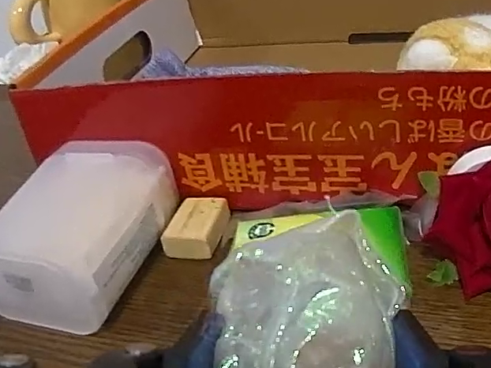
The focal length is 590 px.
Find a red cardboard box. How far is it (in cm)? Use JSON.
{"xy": [368, 120], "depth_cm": 23.1}
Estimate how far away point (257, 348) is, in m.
0.116
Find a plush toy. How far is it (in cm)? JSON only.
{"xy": [478, 41], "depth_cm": 27.4}
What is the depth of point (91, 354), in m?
0.207
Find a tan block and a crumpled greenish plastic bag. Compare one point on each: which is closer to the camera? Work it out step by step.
Tan block: at (193, 227), depth ≈ 25.1 cm
Crumpled greenish plastic bag: at (305, 342), depth ≈ 11.5 cm
Comparison: 11.5 < 25.1
Closer to the camera: crumpled greenish plastic bag
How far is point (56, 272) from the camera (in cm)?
20.1
